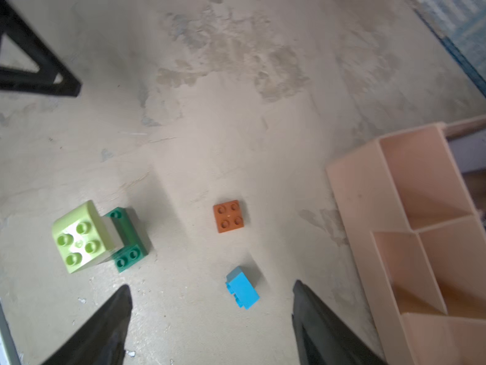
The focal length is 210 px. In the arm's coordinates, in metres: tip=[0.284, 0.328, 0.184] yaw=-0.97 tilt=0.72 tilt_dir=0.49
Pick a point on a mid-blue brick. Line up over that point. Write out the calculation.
Mid-blue brick: pixel (240, 287)
Where the gripper would land: (200, 264)
Error right in the picture ≈ 0.041 m
Error up in the picture ≈ -0.020 m
Picture right, in the arm's axes = (cos(yaw), sin(yaw)) = (cos(-0.97), sin(-0.97)) = (0.565, -0.825)
Picture up, in the arm's axes = (-sin(yaw), cos(yaw)) = (0.825, 0.565)
Move = error right × picture right + error up × picture up = 0.041 × (0.565, -0.825) + (-0.020) × (0.825, 0.565) = (0.007, -0.045) m
Goal = tip + move = (0.284, 0.328) + (0.007, -0.045) = (0.291, 0.283) m
Length of the move = √(0.007² + (-0.045)²) = 0.046 m
Lined up already (within 0.02 m)? 0.046 ≥ 0.02, so no
